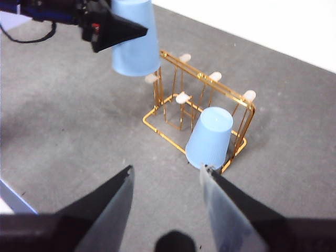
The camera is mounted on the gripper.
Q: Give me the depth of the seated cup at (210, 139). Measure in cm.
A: about 40.3 centimeters
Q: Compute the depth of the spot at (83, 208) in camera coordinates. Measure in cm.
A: about 8.2 centimeters
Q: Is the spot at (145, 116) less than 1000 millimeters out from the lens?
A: yep
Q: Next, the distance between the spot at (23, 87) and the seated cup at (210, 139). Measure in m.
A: about 0.522 meters
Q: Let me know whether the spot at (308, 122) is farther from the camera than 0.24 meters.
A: yep
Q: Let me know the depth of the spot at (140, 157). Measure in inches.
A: about 20.3 inches
